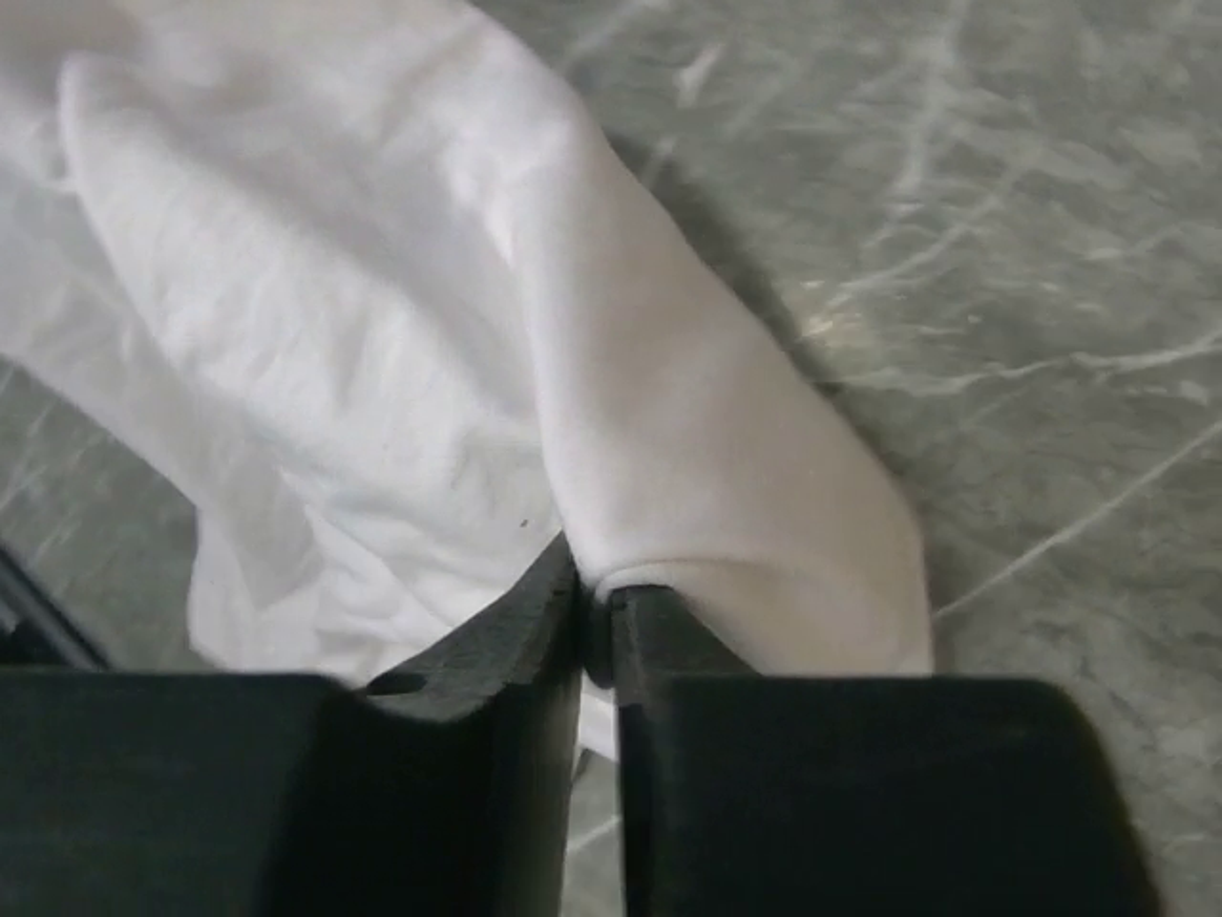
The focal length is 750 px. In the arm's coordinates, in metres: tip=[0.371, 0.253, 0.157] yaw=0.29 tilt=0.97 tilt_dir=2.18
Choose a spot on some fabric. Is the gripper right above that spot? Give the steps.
Fabric: pixel (329, 249)
Spot straight below the gripper: (775, 513)
Gap right in the image: about -0.091 m
Gap up in the image: about 0.076 m
Image right, in the arm's axes = (cos(yaw), sin(yaw)) = (cos(0.29), sin(0.29)) = (0.958, 0.286)
Image up, in the arm's axes = (-sin(yaw), cos(yaw)) = (-0.286, 0.958)
Move = gap right * image right + gap up * image up = -0.091 * (0.958, 0.286) + 0.076 * (-0.286, 0.958) = (-0.109, 0.047) m
Goal = tip + move = (0.371, 0.253) + (-0.109, 0.047) = (0.262, 0.300) m
Length of the move = sqrt((-0.109)^2 + 0.047^2) = 0.119 m
Lined up (within 0.02 m)? 0.119 >= 0.02, so no
